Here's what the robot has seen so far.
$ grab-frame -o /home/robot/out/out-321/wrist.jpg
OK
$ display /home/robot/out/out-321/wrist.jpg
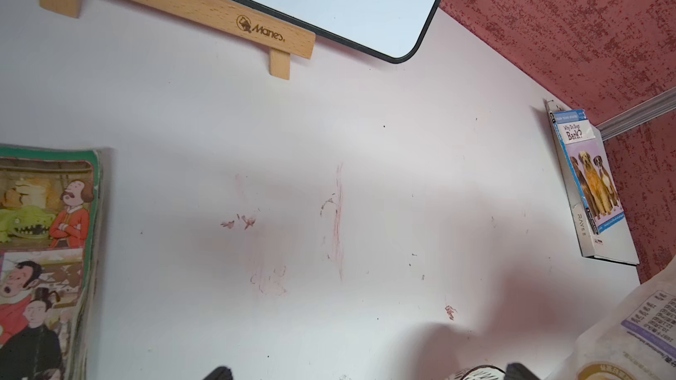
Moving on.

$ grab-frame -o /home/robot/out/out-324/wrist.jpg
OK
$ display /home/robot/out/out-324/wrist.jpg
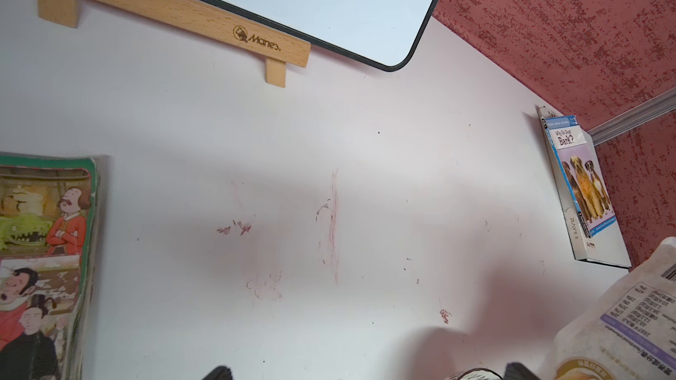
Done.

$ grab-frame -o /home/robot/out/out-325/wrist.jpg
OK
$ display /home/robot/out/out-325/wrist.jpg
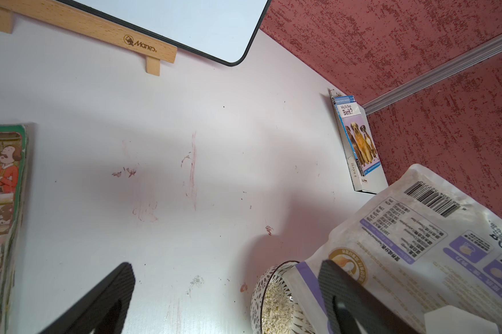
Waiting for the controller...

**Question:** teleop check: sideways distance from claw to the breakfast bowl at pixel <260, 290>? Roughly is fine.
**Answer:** 4 centimeters right

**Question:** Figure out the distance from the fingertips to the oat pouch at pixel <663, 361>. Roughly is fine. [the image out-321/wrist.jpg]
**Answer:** 23 centimeters

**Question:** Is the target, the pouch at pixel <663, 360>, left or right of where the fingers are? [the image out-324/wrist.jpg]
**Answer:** right

